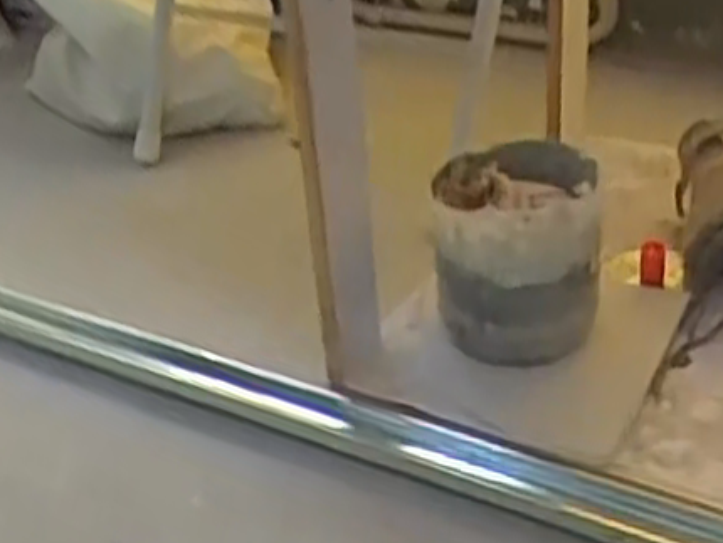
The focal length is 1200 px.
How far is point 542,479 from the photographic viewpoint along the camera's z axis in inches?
39.43

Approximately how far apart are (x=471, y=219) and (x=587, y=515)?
26.7 cm

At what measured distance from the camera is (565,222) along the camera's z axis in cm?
105.4

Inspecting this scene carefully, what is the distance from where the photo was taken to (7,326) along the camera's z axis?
1287 mm

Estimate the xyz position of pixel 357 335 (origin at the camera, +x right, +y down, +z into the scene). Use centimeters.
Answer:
(-0.4, 5.9, 111.1)

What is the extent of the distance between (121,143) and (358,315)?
0.714m

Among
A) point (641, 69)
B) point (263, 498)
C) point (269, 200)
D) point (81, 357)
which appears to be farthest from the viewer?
point (641, 69)

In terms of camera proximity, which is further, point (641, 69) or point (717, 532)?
point (641, 69)

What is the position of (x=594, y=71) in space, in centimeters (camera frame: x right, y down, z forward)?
(36.0, -30.9, 191.2)

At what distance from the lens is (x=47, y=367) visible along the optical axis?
1233 millimetres

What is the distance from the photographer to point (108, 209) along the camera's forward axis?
1.714 m

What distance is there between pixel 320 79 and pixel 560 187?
0.793 feet

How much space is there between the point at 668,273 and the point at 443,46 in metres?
0.580

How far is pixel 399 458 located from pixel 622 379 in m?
0.213

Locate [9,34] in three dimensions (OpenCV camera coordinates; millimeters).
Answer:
(-581, -391, 1974)

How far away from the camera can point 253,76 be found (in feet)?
5.445

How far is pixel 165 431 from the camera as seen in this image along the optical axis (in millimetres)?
1137

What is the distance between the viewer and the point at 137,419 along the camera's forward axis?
115.8cm

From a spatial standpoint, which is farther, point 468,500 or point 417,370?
point 417,370

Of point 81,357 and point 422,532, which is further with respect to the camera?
point 81,357

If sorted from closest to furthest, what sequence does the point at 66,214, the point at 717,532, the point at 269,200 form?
the point at 717,532
the point at 269,200
the point at 66,214

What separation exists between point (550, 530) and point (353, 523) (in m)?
0.168

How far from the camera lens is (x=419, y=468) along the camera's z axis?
1025mm
